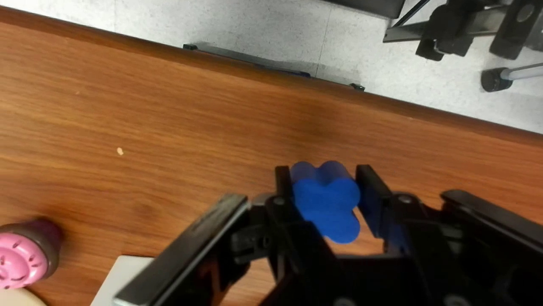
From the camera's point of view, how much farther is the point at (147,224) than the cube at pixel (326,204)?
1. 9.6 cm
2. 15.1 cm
1. 9.6 cm
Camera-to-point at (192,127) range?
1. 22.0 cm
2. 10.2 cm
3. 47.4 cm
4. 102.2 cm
1. 22.0 cm
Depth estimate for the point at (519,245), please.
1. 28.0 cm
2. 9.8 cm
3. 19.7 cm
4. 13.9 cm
2. 9.8 cm
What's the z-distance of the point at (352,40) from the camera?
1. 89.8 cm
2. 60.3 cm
1. 89.8 cm
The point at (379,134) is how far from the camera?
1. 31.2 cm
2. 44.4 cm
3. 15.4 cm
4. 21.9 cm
4. 21.9 cm
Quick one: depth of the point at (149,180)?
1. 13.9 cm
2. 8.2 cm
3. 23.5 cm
3. 23.5 cm
